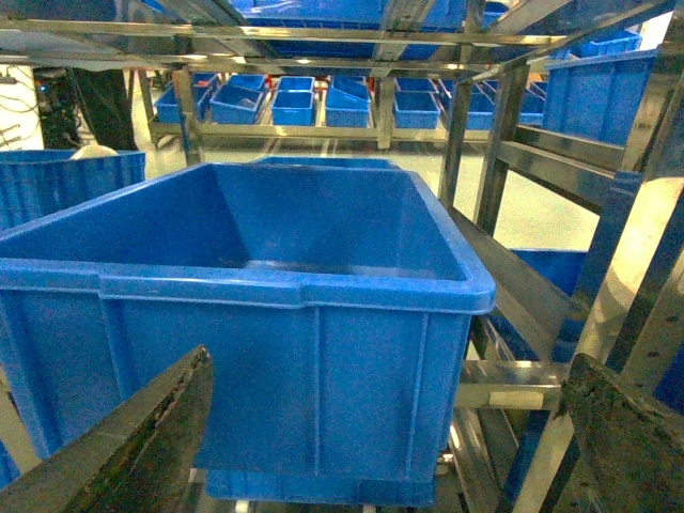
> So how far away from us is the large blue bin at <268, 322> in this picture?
268 millimeters
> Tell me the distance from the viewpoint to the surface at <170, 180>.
567 millimeters
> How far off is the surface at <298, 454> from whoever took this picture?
316 millimeters
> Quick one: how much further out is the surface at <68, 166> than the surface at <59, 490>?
762 millimeters
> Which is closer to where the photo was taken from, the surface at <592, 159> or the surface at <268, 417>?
the surface at <268, 417>
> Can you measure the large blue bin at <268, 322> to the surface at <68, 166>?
780 millimeters
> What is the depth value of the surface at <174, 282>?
249 millimeters
